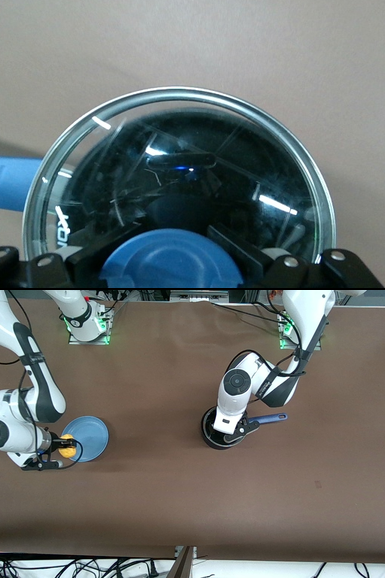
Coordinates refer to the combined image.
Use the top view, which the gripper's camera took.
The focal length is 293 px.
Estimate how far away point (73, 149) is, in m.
0.170
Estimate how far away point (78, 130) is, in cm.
16.8
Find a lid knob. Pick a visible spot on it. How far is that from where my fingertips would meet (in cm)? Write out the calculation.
Where the fingertips would meet: pixel (177, 225), depth ≈ 16.4 cm
Lid knob: pixel (171, 262), depth ≈ 11.6 cm
Ahead = object depth - fingertip depth = 11.6 - 16.4 = -4.8 cm
Right of the fingertips ≈ 0.1 cm
Down from the fingertips ≈ -0.3 cm
Total distance = √(ahead² + right² + down²) = √((-4.8)² + 0.1² + (-0.3)²) = 4.8 cm
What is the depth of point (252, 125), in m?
0.172
